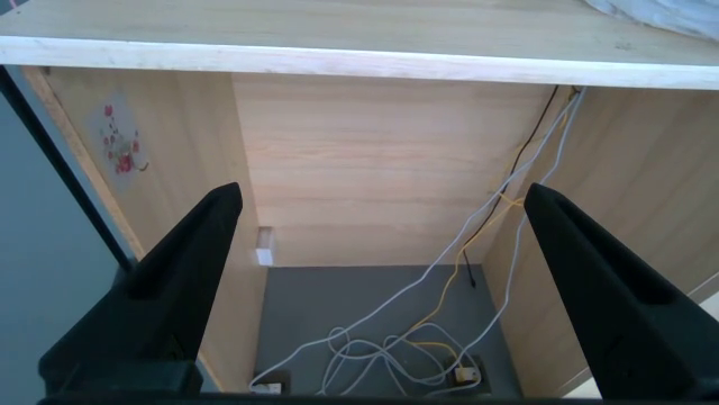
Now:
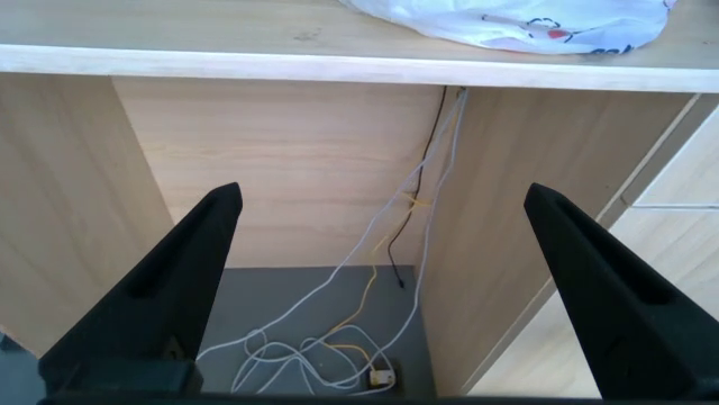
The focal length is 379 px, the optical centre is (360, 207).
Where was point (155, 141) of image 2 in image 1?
[259, 140]
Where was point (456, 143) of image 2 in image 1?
[559, 144]
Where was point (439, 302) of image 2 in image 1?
[527, 299]
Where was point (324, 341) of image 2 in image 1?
[406, 339]
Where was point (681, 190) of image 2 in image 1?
out of view
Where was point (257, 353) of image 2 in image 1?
[342, 351]
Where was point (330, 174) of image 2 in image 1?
[423, 174]
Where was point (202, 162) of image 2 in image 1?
[300, 162]
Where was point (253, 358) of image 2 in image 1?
[339, 355]
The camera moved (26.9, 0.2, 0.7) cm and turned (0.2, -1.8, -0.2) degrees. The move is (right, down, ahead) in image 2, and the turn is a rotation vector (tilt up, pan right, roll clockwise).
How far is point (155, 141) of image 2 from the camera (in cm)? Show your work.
In image 1: (259, 140)
Lens distortion: small
With the camera's turn undone = (259, 140) rotated by (-0.2, 1.8, 0.2) degrees = (272, 142)
Disparity in x = 272 - 155 = 117 px
Pixels from centre = 272 - 360 = -88 px
Depth = (focal length * move right - pixels from centre * move ahead) / disparity = (379 * 26.9 - (-88) * 0.7) / 117 = (10195.1 - (-61.6)) / 117 = 10256.7 / 117 = 87.7 cm
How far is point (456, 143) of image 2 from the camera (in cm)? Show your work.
In image 1: (559, 144)
Lens distortion: small
With the camera's turn undone = (559, 144) rotated by (-0.2, 1.8, 0.2) degrees = (575, 145)
Disparity in x = 575 - 456 = 119 px
Pixels from centre = 575 - 360 = 215 px
Depth = (focal length * move right - pixels from centre * move ahead) / disparity = (379 * 26.9 - 215 * 0.7) / 119 = (10195.1 - 150.5) / 119 = 10044.6 / 119 = 84.4 cm
